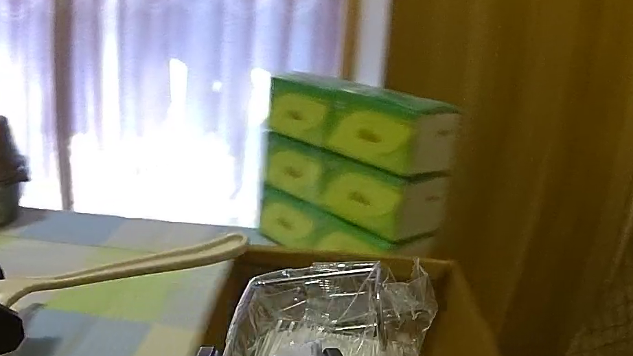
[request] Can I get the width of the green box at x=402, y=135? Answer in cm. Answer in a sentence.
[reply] For the green box at x=402, y=135, the width is 9.0 centimeters.
